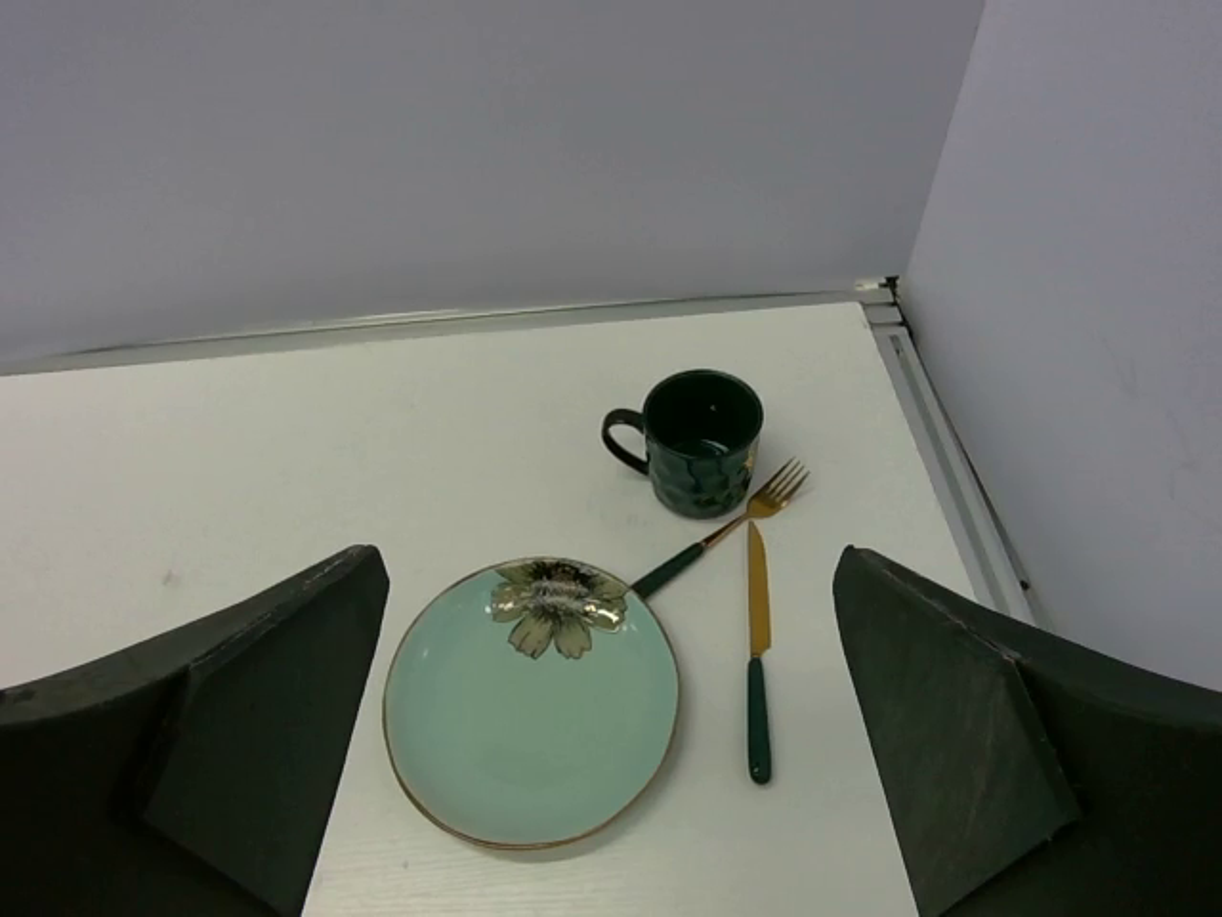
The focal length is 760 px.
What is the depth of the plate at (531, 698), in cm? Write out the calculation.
Physical size ≈ 19.7 cm
Edge pixels: (384, 703), (678, 703)
Size in the image = 678 - 384 = 294 px
Depth = focal length · physical size / size in the image = 760 · 19.7 / 294 = 50.9 cm
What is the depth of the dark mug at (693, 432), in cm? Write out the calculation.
Physical size ≈ 10.2 cm
Edge pixels: (651, 390), (747, 486)
Size in the image = √((747 - 651)² + (486 - 390)²) = 136 px
Depth = focal length · physical size / size in the image = 760 · 10.2 / 136 = 57.0 cm
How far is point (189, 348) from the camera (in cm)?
77.8
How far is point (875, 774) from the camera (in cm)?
46.8
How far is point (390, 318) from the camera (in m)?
0.773
